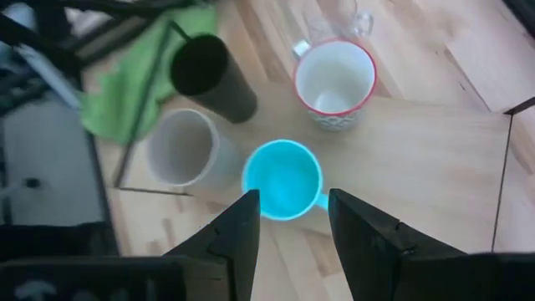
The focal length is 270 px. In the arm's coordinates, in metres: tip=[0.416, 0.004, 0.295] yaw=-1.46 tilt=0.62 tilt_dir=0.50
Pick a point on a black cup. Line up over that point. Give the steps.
Black cup: pixel (221, 96)
Spot straight below the gripper: (329, 207)
Gap right in the image: about -0.107 m
Gap up in the image: about 0.121 m
Image right, in the arm's axes = (cos(yaw), sin(yaw)) = (cos(-1.46), sin(-1.46)) = (0.111, -0.994)
Image up, in the arm's axes = (-sin(yaw), cos(yaw)) = (0.994, 0.111)
Move = gap right * image right + gap up * image up = -0.107 * (0.111, -0.994) + 0.121 * (0.994, 0.111) = (0.108, 0.120) m
Goal = tip + move = (0.416, 0.004) + (0.108, 0.120) = (0.524, 0.124) m
Distance to move = sqrt(0.108^2 + 0.120^2) = 0.161 m
Lined up to begin with (within 0.02 m)? 0.161 >= 0.02, so no
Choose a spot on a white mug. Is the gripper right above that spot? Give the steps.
White mug: pixel (194, 158)
Spot straight below the gripper: (329, 207)
Gap right in the image: about -0.172 m
Gap up in the image: about 0.063 m
Image right, in the arm's axes = (cos(yaw), sin(yaw)) = (cos(-1.46), sin(-1.46)) = (0.111, -0.994)
Image up, in the arm's axes = (-sin(yaw), cos(yaw)) = (0.994, 0.111)
Move = gap right * image right + gap up * image up = -0.172 * (0.111, -0.994) + 0.063 * (0.994, 0.111) = (0.044, 0.178) m
Goal = tip + move = (0.416, 0.004) + (0.044, 0.178) = (0.460, 0.182) m
Distance to move = sqrt(0.044^2 + 0.178^2) = 0.183 m
Lined up (within 0.02 m)? 0.183 >= 0.02, so no
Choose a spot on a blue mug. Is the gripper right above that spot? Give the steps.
Blue mug: pixel (282, 170)
Spot straight below the gripper: (329, 207)
Gap right in the image: about -0.057 m
Gap up in the image: about 0.050 m
Image right, in the arm's axes = (cos(yaw), sin(yaw)) = (cos(-1.46), sin(-1.46)) = (0.111, -0.994)
Image up, in the arm's axes = (-sin(yaw), cos(yaw)) = (0.994, 0.111)
Move = gap right * image right + gap up * image up = -0.057 * (0.111, -0.994) + 0.050 * (0.994, 0.111) = (0.043, 0.062) m
Goal = tip + move = (0.416, 0.004) + (0.043, 0.062) = (0.459, 0.066) m
Distance to move = sqrt(0.043^2 + 0.062^2) = 0.075 m
Lined up (within 0.02 m)? 0.075 >= 0.02, so no
